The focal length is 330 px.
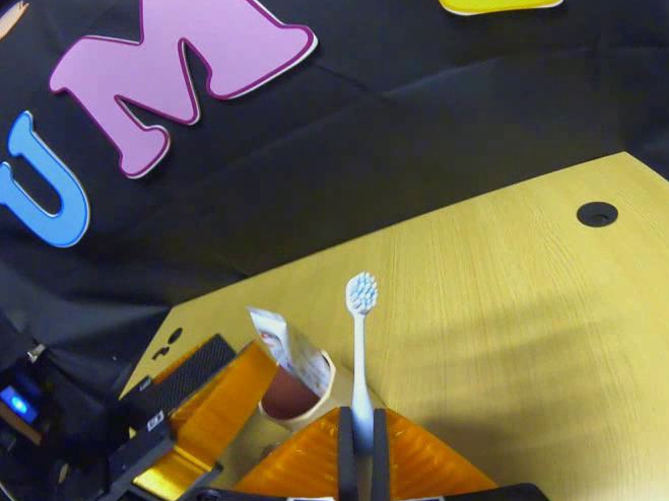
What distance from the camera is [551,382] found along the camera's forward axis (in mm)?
197

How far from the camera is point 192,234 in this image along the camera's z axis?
21.69 inches

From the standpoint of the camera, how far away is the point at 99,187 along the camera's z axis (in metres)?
0.46

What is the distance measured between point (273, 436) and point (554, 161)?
565 mm

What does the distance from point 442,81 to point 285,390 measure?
1.362 feet

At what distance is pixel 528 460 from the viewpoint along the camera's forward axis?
156 mm

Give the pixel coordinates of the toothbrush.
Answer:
(360, 343)

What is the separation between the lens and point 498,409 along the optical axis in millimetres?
208

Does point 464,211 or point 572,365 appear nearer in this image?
point 572,365

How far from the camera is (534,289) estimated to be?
0.927 ft

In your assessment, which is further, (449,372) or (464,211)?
(464,211)

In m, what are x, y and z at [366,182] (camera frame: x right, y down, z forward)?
(0.046, -0.112, 0.460)

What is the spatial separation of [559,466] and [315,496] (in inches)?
7.80

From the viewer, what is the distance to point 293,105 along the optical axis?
373 mm

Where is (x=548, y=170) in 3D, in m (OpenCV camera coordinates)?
(0.321, -0.144, 0.408)

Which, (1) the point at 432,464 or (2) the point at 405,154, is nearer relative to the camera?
(1) the point at 432,464

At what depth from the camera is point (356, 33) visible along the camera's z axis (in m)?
0.30

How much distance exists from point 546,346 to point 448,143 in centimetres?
31.0
